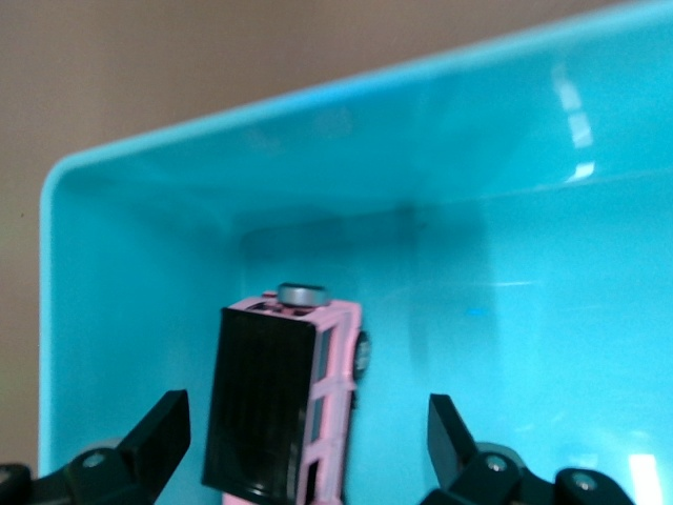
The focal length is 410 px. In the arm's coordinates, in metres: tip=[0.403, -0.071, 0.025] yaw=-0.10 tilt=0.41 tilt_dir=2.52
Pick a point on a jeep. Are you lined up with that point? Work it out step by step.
Jeep: pixel (284, 410)
Spot straight below the gripper: (312, 402)
Error right in the image ≈ -0.004 m
Error up in the image ≈ 0.001 m
Image right, in the arm's axes = (cos(yaw), sin(yaw)) = (cos(-0.10), sin(-0.10)) = (0.995, -0.100)
Image up, in the arm's axes = (-sin(yaw), cos(yaw)) = (0.100, 0.995)
Move = error right × image right + error up × image up = -0.004 × (0.995, -0.100) + 0.001 × (0.100, 0.995) = (-0.004, 0.001) m
New position = tip + move = (0.403, -0.071) + (-0.004, 0.001) = (0.399, -0.070) m
Distance to move = √((-0.004)² + 0.001²) = 0.004 m
Lined up (within 0.02 m)? 0.004 < 0.02, so yes
